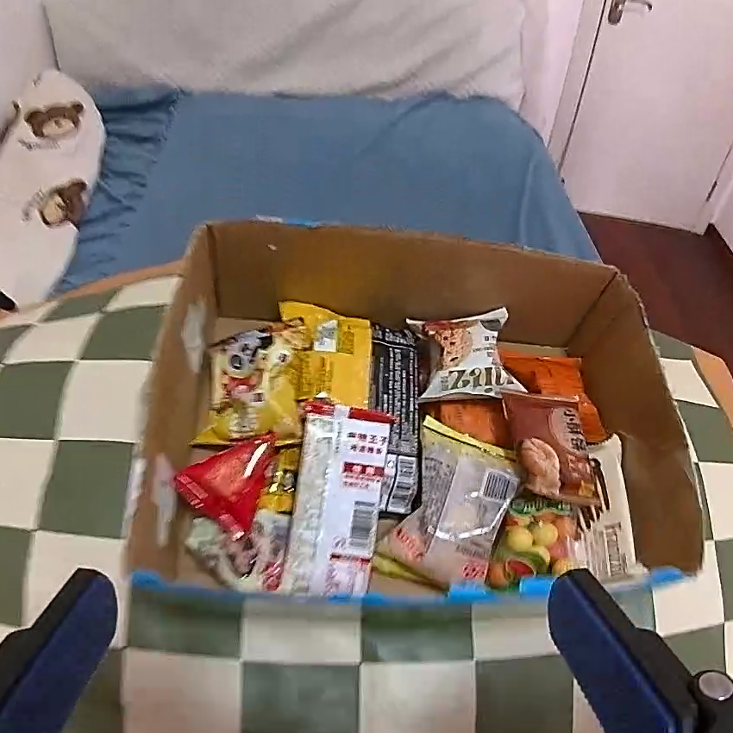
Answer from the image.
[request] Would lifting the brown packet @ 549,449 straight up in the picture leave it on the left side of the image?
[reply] No
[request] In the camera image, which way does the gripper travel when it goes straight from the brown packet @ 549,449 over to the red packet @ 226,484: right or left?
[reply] Left
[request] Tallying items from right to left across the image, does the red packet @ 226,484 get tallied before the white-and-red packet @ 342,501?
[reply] No
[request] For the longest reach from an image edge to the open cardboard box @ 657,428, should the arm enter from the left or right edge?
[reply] Left
